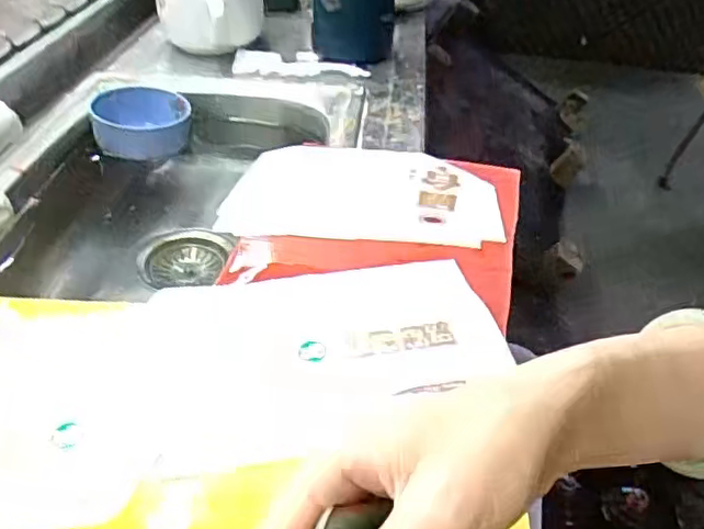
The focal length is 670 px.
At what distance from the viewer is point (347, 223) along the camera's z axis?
22.38 inches

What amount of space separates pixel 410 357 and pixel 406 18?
2.551ft

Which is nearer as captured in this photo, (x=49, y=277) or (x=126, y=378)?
(x=126, y=378)

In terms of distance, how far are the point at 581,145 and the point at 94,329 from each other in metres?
2.119

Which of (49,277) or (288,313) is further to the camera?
(49,277)

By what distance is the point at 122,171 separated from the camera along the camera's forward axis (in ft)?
2.535

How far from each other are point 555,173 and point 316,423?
195.4cm

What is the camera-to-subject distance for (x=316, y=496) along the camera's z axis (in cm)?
23.6

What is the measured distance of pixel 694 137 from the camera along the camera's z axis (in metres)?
2.346

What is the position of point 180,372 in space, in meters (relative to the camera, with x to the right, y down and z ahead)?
(-0.107, 0.068, 0.417)

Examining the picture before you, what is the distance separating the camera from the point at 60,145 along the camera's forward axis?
74.5cm

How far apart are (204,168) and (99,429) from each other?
443 millimetres

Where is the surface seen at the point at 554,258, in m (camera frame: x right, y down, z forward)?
(0.496, -0.015, 1.636)

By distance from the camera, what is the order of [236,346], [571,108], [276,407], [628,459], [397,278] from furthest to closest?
[571,108] → [397,278] → [236,346] → [276,407] → [628,459]

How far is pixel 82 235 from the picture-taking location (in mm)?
808

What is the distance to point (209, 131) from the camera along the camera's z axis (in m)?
0.846

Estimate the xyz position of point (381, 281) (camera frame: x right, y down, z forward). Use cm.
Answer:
(2.1, 1.3, 49.3)

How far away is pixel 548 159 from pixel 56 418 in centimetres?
204.1

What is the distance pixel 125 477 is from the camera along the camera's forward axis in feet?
1.181

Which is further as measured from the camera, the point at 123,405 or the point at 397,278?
the point at 397,278

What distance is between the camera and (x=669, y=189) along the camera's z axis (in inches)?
94.05

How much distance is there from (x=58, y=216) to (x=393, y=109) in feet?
1.367

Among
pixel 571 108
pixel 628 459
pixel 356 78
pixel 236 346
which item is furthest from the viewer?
pixel 571 108
